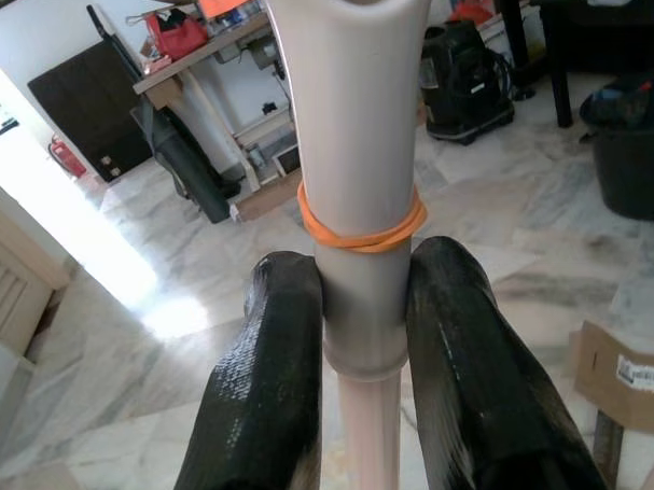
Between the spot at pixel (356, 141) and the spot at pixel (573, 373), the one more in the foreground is the spot at pixel (356, 141).
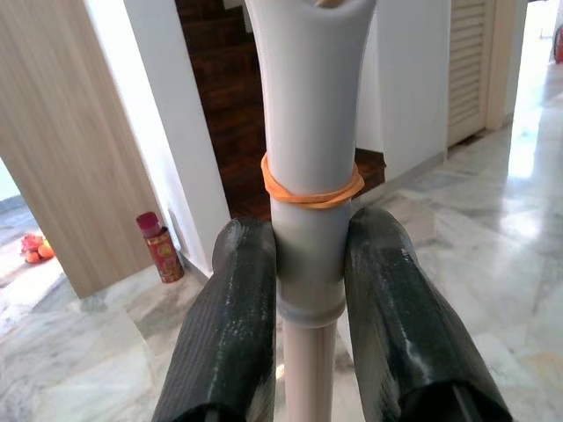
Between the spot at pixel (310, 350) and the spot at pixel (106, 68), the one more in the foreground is the spot at pixel (310, 350).
